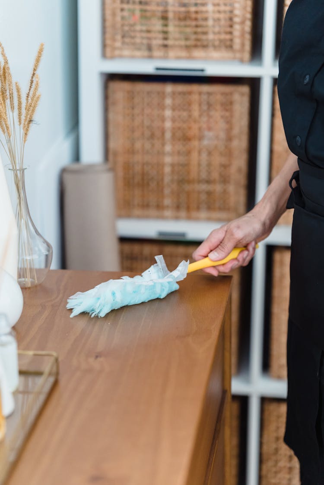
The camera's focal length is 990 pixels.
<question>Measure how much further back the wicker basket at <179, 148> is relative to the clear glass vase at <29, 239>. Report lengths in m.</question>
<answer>Around 0.6 meters deeper.</answer>
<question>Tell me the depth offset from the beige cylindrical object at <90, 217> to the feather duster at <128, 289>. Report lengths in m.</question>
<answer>I'd say -0.6 meters.</answer>
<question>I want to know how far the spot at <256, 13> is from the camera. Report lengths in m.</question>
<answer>Depth: 2.2 meters.</answer>
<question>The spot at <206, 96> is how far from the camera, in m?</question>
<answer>Approximately 2.2 meters.</answer>
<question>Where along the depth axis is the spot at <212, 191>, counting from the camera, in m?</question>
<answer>2.2 meters from the camera.</answer>
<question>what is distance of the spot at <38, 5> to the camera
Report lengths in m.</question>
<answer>That's 2.0 meters.</answer>
